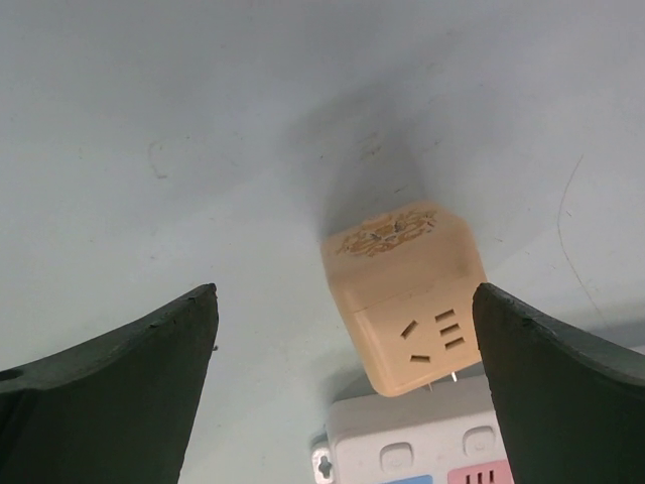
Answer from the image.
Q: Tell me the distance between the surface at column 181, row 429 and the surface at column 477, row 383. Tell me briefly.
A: They're about 156 mm apart.
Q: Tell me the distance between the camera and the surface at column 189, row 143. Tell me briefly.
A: It's 192 mm away.
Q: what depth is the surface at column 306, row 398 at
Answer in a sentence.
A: The camera is 230 mm from the surface at column 306, row 398.
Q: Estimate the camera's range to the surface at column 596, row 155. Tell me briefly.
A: I'd say 205 mm.
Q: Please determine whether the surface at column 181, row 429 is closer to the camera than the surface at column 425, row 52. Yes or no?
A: Yes
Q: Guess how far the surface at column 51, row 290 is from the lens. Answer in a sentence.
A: The camera is 206 mm from the surface at column 51, row 290.
